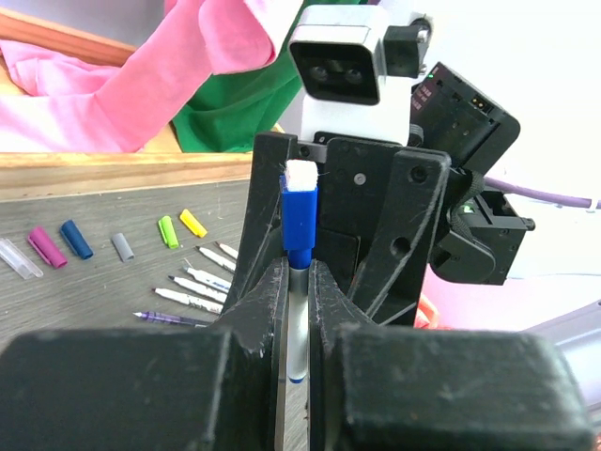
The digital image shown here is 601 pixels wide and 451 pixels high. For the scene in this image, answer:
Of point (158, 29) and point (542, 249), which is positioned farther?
point (158, 29)

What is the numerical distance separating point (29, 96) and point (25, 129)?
0.072m

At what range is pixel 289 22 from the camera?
0.854ft

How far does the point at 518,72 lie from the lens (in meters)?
0.600

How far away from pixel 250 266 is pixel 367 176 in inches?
2.86

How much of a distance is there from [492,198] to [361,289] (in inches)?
7.43

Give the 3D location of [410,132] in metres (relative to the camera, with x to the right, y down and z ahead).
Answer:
(0.067, -0.058, 0.223)

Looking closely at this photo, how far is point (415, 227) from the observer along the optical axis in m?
0.161

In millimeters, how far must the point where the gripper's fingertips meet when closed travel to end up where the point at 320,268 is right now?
18

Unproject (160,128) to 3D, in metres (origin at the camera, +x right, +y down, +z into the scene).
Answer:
(-0.161, -0.113, 0.418)

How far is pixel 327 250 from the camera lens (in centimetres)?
19.8

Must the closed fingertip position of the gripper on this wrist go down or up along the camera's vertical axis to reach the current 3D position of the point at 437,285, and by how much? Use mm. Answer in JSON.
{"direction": "down", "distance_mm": 97}

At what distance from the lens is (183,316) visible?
392 mm

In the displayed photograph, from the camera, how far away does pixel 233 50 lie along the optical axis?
29.1 centimetres

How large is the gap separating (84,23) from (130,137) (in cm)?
30.3

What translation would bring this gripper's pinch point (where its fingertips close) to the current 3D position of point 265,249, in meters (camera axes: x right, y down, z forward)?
(-0.015, -0.006, 0.028)

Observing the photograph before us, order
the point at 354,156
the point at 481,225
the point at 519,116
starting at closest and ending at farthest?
the point at 354,156
the point at 481,225
the point at 519,116

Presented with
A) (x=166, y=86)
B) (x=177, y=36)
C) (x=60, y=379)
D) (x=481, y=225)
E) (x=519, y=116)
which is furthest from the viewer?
(x=519, y=116)

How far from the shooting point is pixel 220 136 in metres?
0.586

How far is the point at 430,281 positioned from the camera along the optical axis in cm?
72.4

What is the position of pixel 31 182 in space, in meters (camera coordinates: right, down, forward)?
(-0.250, -0.041, 0.337)

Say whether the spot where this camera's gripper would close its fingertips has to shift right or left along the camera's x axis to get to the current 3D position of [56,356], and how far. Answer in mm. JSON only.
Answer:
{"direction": "left", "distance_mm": 19}

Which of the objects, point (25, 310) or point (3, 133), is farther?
point (3, 133)

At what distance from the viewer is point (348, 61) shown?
0.525 feet

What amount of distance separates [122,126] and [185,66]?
0.427ft

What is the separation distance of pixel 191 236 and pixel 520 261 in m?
0.365

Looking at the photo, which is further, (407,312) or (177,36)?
(177,36)
